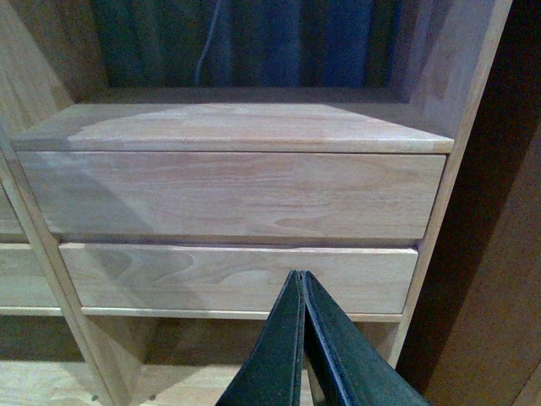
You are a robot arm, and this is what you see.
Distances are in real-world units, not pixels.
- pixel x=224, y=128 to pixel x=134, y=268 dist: 26.8 cm
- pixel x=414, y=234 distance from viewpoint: 48.2 cm
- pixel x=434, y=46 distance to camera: 46.7 cm
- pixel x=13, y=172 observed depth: 44.1 cm
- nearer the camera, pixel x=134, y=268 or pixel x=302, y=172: pixel x=302, y=172
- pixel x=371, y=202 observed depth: 45.4 cm
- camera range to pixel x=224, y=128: 44.4 cm
